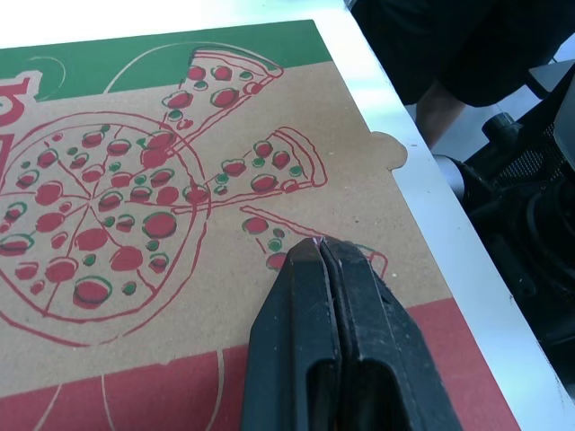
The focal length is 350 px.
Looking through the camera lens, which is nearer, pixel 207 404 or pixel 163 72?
pixel 207 404

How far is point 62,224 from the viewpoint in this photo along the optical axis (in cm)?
10.9

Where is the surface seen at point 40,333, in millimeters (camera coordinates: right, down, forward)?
(-63, 30, 89)

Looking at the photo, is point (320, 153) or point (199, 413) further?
point (320, 153)

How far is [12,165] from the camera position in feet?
0.397

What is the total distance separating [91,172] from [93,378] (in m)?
0.069

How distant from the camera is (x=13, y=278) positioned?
0.097 meters

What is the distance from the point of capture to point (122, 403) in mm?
81

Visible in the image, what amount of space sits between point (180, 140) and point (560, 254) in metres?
0.283

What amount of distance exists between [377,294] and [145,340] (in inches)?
2.37

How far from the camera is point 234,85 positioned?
150mm

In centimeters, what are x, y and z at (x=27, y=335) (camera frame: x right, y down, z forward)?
(-6.6, 3.0, 8.8)

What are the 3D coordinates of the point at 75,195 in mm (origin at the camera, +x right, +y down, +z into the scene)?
(-70, -6, 116)

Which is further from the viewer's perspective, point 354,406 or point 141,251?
point 141,251

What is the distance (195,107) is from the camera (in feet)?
0.466

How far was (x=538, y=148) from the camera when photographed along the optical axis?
0.455 m

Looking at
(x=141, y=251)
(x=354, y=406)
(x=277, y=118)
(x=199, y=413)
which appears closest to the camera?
(x=354, y=406)

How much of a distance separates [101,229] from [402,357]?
0.094 metres

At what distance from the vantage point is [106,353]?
0.288 feet

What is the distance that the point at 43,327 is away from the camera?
90 mm

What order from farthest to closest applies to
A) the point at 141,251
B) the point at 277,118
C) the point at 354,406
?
the point at 277,118, the point at 141,251, the point at 354,406

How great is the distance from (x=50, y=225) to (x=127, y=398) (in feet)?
0.195

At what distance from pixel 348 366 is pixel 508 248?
0.288 m
